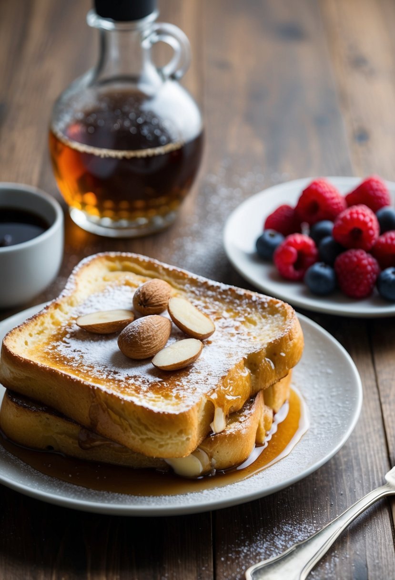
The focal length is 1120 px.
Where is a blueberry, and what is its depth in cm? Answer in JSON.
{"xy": [320, 278], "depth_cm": 50.5}
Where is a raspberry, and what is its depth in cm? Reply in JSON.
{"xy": [356, 273], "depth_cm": 50.5}
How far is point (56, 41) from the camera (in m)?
0.750
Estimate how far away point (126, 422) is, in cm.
39.6
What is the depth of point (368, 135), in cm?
66.2
